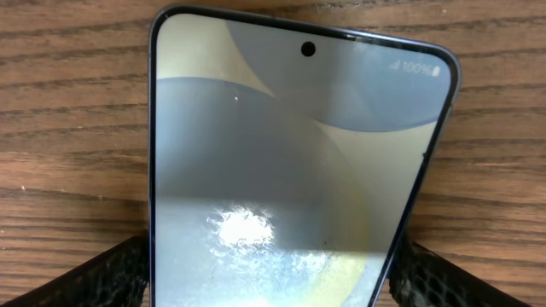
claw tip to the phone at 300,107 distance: 0.052 m
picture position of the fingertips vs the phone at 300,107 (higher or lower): lower
